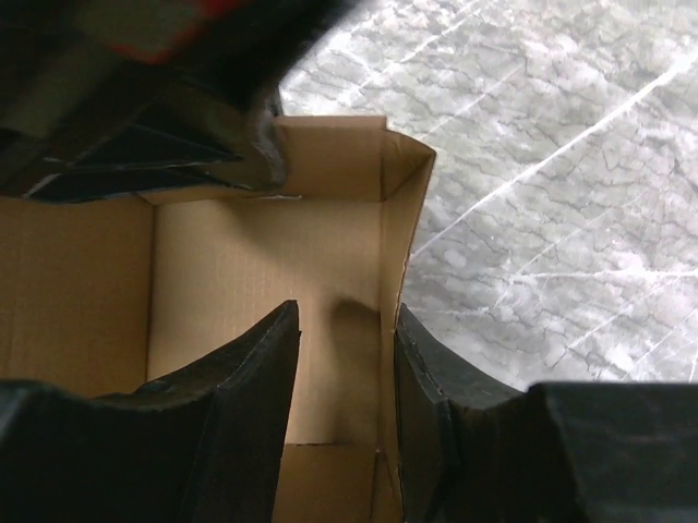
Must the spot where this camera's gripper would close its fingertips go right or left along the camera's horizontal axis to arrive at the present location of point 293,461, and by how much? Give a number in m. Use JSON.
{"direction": "left", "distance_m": 0.020}

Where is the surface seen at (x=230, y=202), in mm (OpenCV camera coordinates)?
(-54, -24, 183)

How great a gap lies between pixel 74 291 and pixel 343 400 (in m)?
0.11

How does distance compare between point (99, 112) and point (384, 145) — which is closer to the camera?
point (99, 112)

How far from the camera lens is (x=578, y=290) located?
7.48 inches

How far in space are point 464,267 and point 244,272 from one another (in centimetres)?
9.5

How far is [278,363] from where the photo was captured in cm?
11.2

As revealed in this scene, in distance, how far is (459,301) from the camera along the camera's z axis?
0.19 metres

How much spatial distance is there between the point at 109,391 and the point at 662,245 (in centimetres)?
24.0

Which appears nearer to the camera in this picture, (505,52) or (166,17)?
(166,17)

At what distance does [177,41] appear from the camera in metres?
0.04

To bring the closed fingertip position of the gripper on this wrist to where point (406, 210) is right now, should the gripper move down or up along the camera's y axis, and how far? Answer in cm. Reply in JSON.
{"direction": "up", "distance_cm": 3.5}

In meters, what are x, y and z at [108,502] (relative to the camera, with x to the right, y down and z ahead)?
(-0.026, 0.025, 0.044)

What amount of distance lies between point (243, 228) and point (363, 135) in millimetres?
82

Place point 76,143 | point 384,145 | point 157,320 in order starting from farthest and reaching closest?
point 157,320
point 384,145
point 76,143

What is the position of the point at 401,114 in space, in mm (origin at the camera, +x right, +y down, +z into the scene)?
(20, -65, 192)

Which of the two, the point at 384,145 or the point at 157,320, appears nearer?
the point at 384,145

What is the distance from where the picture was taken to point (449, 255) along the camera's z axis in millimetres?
189

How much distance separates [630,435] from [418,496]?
5.5 cm

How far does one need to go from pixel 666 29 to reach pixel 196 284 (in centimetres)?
24.6

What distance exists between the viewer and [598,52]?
0.20 metres

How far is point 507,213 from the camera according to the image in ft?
0.63

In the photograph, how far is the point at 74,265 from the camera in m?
0.14

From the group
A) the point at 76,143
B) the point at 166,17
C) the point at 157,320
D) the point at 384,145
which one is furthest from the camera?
the point at 157,320

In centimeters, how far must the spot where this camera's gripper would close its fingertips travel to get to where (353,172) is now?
4.9

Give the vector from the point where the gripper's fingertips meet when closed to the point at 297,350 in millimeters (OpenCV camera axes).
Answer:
(-14, 12, -8)

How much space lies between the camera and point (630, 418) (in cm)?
3.2
